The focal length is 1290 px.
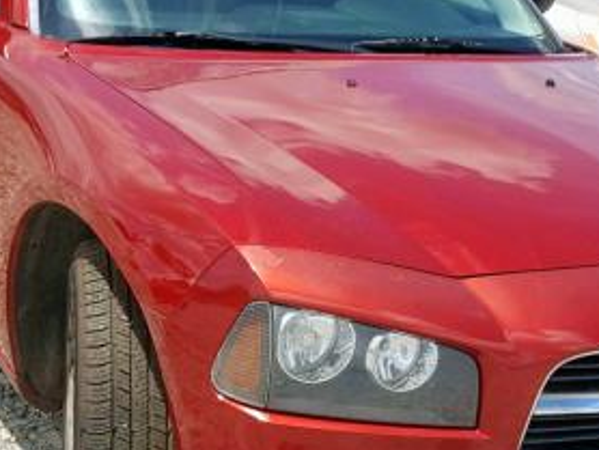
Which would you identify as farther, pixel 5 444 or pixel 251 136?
pixel 5 444

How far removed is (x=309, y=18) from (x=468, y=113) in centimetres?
67

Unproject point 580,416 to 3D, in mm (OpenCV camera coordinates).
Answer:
(514, 351, 2354)

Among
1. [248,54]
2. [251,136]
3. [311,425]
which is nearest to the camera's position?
[311,425]

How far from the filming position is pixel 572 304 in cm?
233

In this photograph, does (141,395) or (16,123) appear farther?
(16,123)

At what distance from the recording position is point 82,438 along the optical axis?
2613 millimetres

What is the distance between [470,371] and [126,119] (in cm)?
95

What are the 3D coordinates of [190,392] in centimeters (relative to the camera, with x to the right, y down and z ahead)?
(-20, 31, 239)

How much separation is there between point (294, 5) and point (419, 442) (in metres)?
1.63

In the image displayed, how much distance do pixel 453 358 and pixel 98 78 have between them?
115 cm

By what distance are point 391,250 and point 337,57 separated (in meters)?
1.12

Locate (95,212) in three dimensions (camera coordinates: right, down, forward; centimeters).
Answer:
(-41, -3, 263)

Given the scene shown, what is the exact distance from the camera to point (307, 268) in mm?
2286

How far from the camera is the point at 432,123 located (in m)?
2.95

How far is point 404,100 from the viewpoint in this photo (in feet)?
10.1

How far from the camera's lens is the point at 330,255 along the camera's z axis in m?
2.31

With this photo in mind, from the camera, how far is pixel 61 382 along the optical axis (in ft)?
10.5

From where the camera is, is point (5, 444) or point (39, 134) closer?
point (39, 134)

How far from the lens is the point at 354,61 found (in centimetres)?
333

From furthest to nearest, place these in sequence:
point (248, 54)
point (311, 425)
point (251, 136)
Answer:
point (248, 54)
point (251, 136)
point (311, 425)

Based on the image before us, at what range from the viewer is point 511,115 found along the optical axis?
3097 mm

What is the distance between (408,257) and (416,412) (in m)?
0.28
